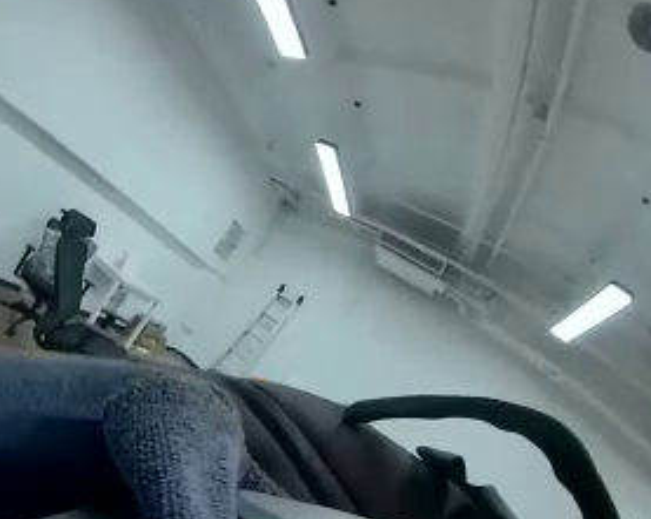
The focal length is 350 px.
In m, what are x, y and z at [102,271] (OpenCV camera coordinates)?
(-2.247, 0.065, 3.151)

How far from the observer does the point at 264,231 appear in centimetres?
570.1

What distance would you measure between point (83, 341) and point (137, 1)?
2926mm

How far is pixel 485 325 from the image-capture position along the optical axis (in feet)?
14.168

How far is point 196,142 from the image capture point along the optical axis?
12.454 ft

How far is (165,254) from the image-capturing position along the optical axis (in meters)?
4.169

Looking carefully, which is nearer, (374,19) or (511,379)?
(374,19)

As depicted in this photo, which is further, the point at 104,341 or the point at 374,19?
the point at 374,19

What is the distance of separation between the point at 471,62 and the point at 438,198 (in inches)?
67.97

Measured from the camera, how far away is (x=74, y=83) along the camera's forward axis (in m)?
2.376

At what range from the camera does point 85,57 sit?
236.6 centimetres

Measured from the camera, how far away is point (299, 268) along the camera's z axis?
545.5 centimetres

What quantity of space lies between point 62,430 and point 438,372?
4.931 metres

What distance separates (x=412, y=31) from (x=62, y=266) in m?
2.903

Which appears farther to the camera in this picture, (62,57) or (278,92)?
(278,92)

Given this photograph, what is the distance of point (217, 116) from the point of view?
3.892m

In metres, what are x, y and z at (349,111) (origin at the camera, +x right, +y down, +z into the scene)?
(0.276, -1.456, 3.596)
